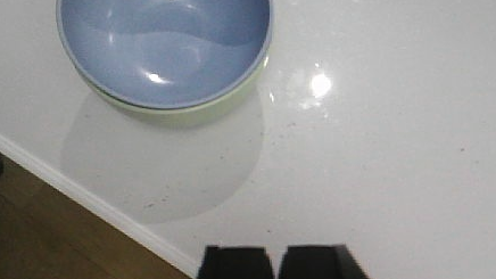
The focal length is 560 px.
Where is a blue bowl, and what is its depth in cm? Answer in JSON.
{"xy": [164, 7], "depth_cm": 42.1}
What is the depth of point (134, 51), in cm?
41.3
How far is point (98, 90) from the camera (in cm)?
35.0
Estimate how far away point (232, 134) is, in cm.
39.9
